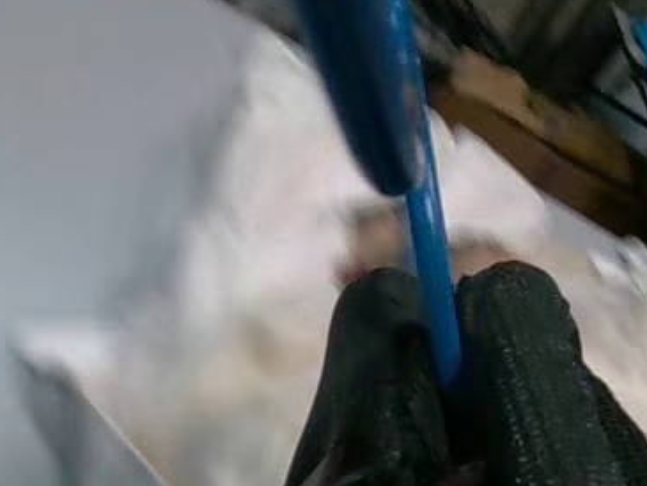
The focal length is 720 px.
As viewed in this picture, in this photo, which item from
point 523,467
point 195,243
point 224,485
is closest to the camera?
point 523,467

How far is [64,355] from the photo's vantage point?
26.9cm

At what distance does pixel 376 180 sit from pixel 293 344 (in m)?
0.223

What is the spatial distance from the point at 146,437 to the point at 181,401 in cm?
1.7

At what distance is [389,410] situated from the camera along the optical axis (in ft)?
0.213

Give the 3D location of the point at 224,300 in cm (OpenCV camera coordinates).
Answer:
(-4.0, 2.4, 29.8)

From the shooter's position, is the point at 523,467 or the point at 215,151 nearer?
the point at 523,467

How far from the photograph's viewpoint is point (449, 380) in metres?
0.073

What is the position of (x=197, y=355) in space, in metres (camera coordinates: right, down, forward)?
(-0.046, 0.042, 0.272)

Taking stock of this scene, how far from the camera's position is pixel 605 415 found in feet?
0.208

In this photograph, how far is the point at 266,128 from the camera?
18.32 inches

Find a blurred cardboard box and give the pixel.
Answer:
(545, 130)

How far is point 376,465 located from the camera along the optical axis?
0.060 metres

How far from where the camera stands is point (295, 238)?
36.7 cm

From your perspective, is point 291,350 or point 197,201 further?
point 197,201

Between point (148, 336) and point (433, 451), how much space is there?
22.6cm

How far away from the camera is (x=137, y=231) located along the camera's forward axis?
36.9cm

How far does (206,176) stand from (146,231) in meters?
0.067
